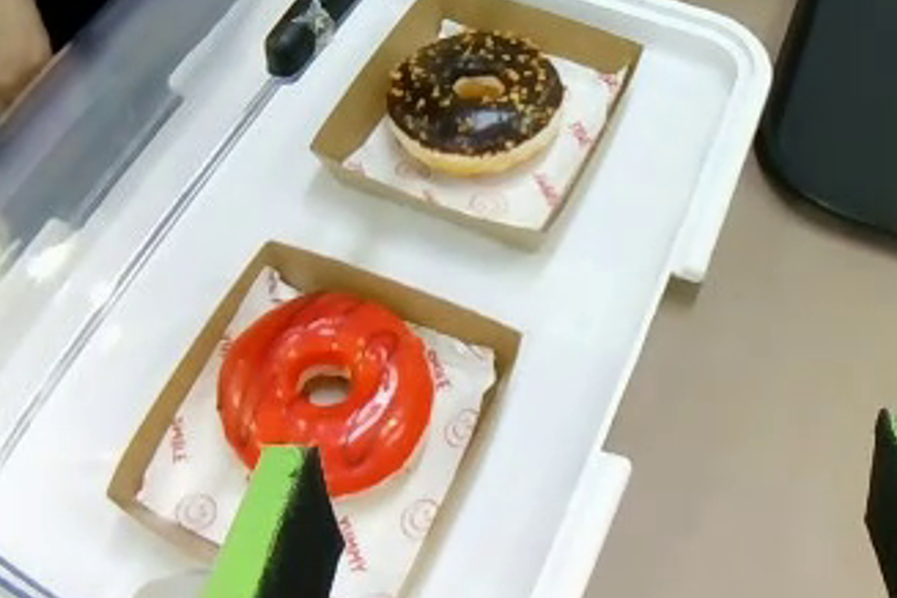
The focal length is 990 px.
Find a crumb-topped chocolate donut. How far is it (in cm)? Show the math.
Location: (478, 97)
Edge pixels: (388, 102), (560, 102)
Apparent size = 560 − 388 = 172 px
Real size ≈ 9.0 cm
Depth = focal length × real size ÷ apparent size = 990 × 9.0 ÷ 172 = 51.8 cm
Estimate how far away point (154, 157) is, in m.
0.294
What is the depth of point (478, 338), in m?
0.434
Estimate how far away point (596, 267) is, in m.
0.483
